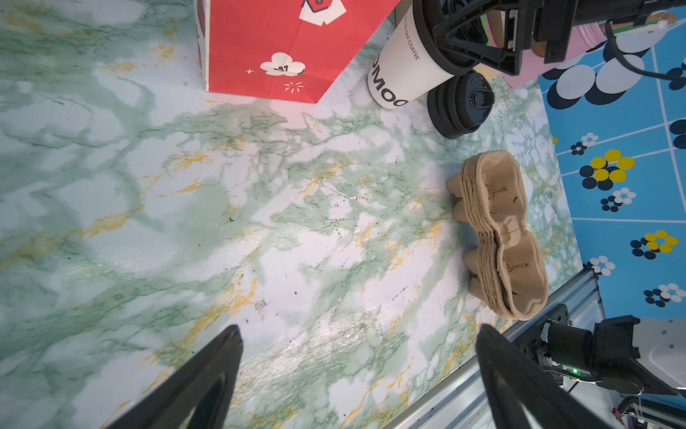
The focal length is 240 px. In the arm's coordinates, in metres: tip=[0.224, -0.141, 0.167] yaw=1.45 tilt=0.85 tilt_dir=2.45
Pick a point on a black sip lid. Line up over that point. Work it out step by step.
Black sip lid: pixel (461, 100)
Spot straight below the gripper: (267, 291)
Gap right in the image ~ 0.236 m
Gap up in the image ~ 0.231 m
Image right, in the arm's axes = (cos(yaw), sin(yaw)) = (cos(1.45), sin(1.45)) = (0.121, 0.993)
Image up, in the arm's axes = (-sin(yaw), cos(yaw)) = (-0.993, 0.121)
Move = gap right * image right + gap up * image up = 0.236 * (0.121, 0.993) + 0.231 * (-0.993, 0.121) = (-0.201, 0.262) m
New position = tip + move = (0.224, -0.141) + (-0.201, 0.262) = (0.023, 0.121) m
Length of the move = sqrt((-0.201)**2 + 0.262**2) = 0.330 m
Lined up already (within 0.02 m)? 0.330 >= 0.02, so no
